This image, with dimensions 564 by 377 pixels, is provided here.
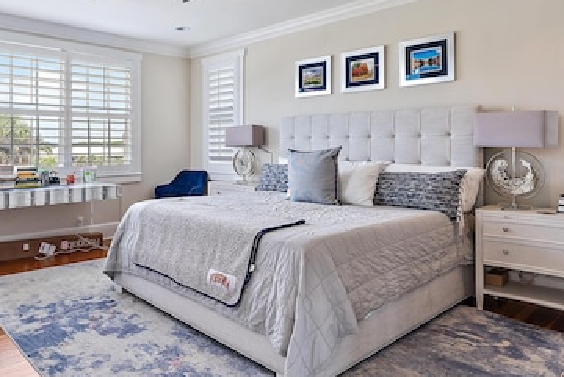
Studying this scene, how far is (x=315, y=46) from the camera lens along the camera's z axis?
4634 mm

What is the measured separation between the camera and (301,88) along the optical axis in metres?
4.74

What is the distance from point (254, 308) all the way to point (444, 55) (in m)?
2.75

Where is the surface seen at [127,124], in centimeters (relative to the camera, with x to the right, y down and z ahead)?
(-197, -82, 535)

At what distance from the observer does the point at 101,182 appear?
5017mm

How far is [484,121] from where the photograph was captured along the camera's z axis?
133 inches

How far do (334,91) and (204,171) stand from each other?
2075mm

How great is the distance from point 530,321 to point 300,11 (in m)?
3.18

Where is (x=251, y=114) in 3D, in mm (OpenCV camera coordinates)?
(-385, -883, 5232)

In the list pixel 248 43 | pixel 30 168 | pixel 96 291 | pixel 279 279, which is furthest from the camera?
pixel 248 43

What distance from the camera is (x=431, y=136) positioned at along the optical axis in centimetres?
386

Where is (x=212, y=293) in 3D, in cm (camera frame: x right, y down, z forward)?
(-39, 57, 245)

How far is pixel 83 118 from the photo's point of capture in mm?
4891

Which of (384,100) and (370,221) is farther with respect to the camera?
(384,100)

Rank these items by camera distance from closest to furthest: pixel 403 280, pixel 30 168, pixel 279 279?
pixel 279 279 → pixel 403 280 → pixel 30 168

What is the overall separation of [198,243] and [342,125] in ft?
7.38

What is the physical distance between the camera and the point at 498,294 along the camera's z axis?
3.39 metres

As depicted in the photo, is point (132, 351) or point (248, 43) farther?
point (248, 43)

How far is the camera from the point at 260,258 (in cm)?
229

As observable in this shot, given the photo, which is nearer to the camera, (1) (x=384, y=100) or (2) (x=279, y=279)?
(2) (x=279, y=279)

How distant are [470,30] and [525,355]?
7.79ft

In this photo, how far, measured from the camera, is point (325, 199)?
3.59m

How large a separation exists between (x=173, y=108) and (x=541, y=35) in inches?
160
